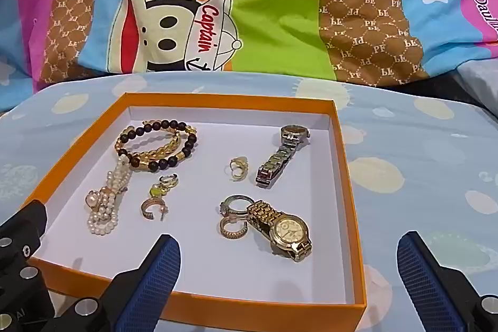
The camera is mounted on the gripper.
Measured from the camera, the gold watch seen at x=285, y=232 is 18.9 centimetres away.
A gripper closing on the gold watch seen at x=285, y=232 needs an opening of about 2.1 centimetres.
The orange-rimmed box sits 17.1 centimetres from the camera.
